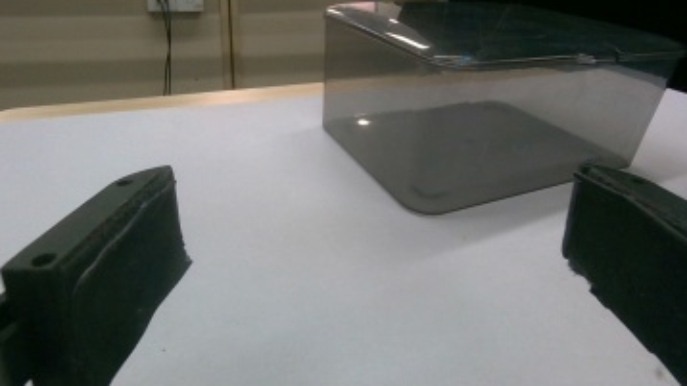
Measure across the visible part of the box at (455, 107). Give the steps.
Actual size ≈ 25.7 cm
Edges: (325, 107), (657, 107)
Size in pixels = 657 − 325 = 332 px
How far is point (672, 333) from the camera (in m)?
0.065
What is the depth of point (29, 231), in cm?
23.3
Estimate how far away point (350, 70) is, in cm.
30.7
